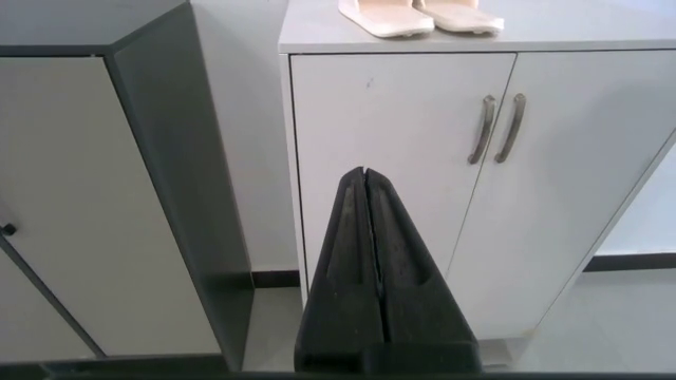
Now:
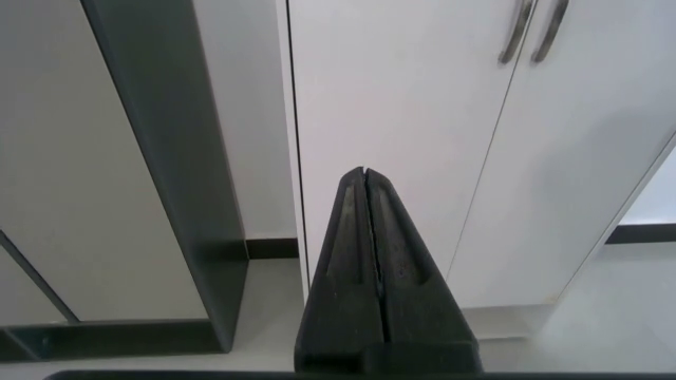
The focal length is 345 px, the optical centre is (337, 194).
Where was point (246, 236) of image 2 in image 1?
[252, 269]
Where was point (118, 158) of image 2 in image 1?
[147, 235]
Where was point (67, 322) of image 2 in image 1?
[95, 357]
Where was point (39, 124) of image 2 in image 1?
[83, 212]
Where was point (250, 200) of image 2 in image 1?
[256, 238]
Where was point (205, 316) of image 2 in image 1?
[216, 348]
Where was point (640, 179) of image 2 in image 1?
[598, 240]
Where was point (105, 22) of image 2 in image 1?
[140, 139]
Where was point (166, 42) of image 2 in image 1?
[184, 127]
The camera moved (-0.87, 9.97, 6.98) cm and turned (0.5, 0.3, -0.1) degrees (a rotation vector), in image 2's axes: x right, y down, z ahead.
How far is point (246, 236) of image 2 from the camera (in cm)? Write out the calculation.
In image 1: (252, 269)
Lens distortion: small
With the camera's turn undone = (252, 269) rotated by (-0.5, -0.3, 0.1) degrees = (250, 272)
Shift in y = 272 - 236 = 36 px
Pixels from centre = 272 - 194 = 78 px
Depth = (focal length * move down - pixels from centre * move ahead) / shift = (345 * 9.97 - 78 * 6.98) / 36 = (3439.65 - 544.44) / 36 = 2895.21 / 36 = 80.4 cm
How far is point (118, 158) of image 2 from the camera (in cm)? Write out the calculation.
In image 1: (147, 235)
Lens distortion: small
With the camera's turn undone = (147, 235) rotated by (-0.5, -0.3, 0.1) degrees = (144, 238)
Shift in y = 238 - 158 = 80 px
Pixels from centre = 238 - 194 = 44 px
Depth = (focal length * move down - pixels from centre * move ahead) / shift = (345 * 9.97 - 44 * 6.98) / 80 = (3439.65 - 307.12) / 80 = 3132.53 / 80 = 39.2 cm
